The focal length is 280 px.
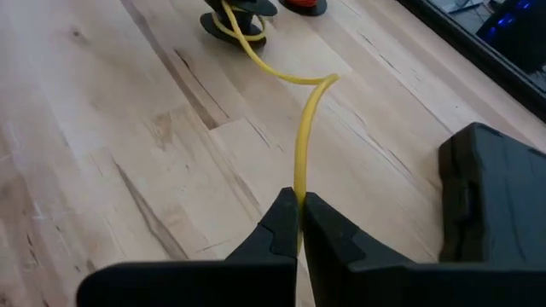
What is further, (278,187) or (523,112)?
(523,112)

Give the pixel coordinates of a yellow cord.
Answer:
(299,182)

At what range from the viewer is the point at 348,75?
29.4 cm

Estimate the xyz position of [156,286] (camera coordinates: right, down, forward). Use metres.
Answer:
(-0.015, 0.017, 0.035)

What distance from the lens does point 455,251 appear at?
0.639 ft

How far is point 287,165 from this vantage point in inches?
8.63

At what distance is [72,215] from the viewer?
0.167 metres

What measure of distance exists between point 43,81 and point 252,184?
0.179 metres

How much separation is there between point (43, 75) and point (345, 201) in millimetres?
253

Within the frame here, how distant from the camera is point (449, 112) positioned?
0.301 metres

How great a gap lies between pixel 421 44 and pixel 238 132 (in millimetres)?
290

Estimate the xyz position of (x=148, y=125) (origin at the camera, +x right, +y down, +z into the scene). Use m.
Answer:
(-0.096, -0.023, 0.210)

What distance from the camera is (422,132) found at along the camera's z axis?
27.5 cm

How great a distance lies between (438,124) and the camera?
0.942 feet

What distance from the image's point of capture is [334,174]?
0.740 ft

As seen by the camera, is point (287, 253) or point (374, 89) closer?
point (287, 253)

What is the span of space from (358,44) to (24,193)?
33.7 cm

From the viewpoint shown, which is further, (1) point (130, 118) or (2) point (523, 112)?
(2) point (523, 112)
